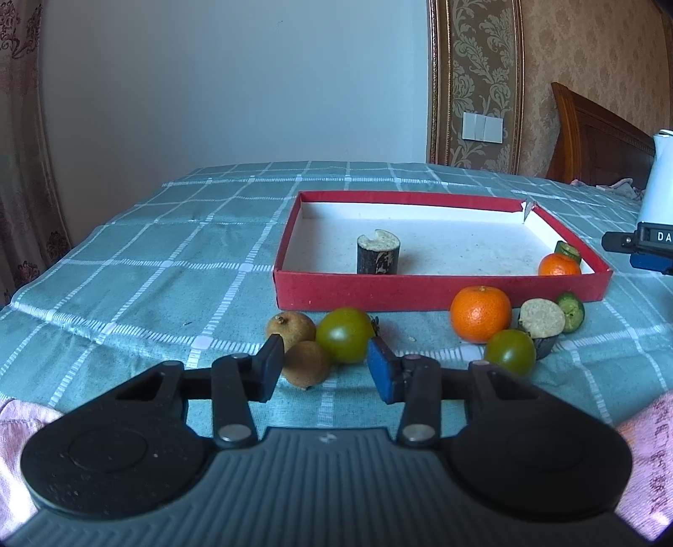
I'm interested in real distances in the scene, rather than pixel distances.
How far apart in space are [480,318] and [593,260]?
0.195 m

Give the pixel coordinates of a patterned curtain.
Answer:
[18,139]

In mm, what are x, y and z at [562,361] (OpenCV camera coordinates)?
(165, 67, 167)

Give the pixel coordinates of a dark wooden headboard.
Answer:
(597, 139)

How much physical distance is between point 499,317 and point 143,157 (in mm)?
960

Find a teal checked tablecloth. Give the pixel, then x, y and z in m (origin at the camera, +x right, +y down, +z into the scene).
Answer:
(176,269), at (-0.147, 0.003, 0.282)

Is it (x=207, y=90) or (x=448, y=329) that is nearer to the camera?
(x=448, y=329)

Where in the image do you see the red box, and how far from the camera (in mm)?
(442,290), 208 mm

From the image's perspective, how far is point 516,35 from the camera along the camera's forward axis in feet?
2.317

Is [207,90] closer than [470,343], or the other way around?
[470,343]

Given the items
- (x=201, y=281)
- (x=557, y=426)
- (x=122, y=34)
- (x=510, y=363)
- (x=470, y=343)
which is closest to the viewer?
(x=557, y=426)

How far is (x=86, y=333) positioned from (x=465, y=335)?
0.283 meters

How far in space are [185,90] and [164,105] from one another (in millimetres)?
74

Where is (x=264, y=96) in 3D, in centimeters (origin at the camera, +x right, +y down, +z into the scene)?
(-17.6, -47.7, 77.5)

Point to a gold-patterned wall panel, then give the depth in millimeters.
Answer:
(477, 80), 779 millimeters

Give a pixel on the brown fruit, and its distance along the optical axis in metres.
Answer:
(304,364), 0.158 metres

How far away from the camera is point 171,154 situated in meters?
0.796

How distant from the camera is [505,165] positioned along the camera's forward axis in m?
0.937

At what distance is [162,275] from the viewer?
273 millimetres

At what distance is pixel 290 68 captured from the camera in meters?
0.747

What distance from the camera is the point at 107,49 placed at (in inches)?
22.90

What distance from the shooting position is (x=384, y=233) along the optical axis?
256 mm

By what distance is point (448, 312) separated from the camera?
220 millimetres
